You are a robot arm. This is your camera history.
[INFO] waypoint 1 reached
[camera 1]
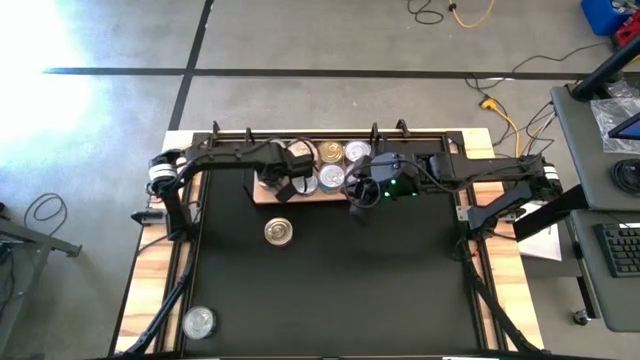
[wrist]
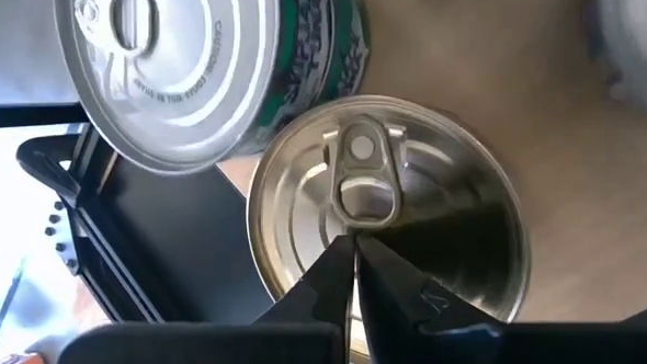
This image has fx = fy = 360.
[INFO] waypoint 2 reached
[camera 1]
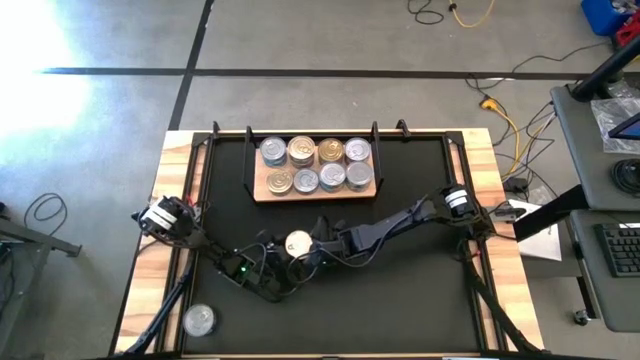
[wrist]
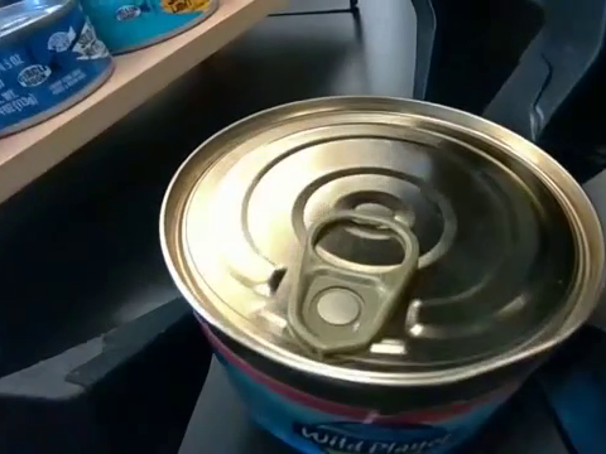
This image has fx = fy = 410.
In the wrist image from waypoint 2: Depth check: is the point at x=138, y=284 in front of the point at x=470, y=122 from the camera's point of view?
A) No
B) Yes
A)
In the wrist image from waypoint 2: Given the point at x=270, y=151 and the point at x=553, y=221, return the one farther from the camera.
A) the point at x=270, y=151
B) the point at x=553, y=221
A)
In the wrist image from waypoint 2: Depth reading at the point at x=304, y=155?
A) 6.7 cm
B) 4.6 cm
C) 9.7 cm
C)
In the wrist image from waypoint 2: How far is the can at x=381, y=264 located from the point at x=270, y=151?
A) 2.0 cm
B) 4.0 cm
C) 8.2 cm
B)
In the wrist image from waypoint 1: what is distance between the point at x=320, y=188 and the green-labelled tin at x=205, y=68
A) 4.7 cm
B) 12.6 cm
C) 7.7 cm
A)
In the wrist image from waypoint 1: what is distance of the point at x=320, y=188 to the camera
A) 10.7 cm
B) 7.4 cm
A)
